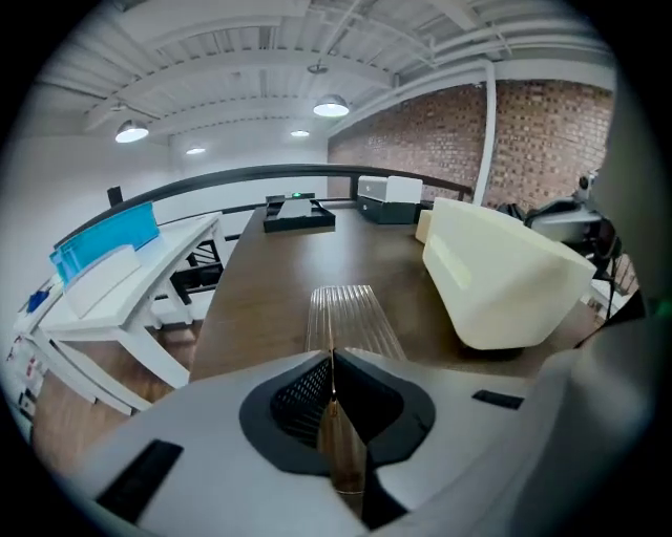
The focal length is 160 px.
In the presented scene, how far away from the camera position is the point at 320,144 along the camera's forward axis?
4.401 metres

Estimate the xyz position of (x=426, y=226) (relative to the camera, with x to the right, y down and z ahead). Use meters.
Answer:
(0.231, -0.103, 0.367)

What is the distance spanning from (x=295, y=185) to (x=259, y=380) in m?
5.583

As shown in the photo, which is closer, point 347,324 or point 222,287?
point 347,324

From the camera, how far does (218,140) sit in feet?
10.244

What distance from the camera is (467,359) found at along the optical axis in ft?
0.413

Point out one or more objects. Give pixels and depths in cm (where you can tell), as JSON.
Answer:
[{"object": "lid", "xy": [341, 312], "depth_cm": 19.3}, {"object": "box", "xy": [505, 279]}]

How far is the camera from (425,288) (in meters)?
0.232

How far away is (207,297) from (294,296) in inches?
55.50

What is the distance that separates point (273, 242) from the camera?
14.89 inches

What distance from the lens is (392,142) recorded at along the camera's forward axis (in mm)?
2368

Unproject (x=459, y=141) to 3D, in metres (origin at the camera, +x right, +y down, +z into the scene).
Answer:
(1.508, -1.543, 1.341)

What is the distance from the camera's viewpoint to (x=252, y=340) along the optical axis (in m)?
0.152

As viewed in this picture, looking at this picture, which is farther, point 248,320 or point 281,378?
point 248,320

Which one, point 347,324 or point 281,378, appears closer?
point 281,378

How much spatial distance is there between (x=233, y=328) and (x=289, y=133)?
5692 mm

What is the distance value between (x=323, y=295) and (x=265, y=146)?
548.8 centimetres

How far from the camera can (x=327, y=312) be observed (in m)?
0.193
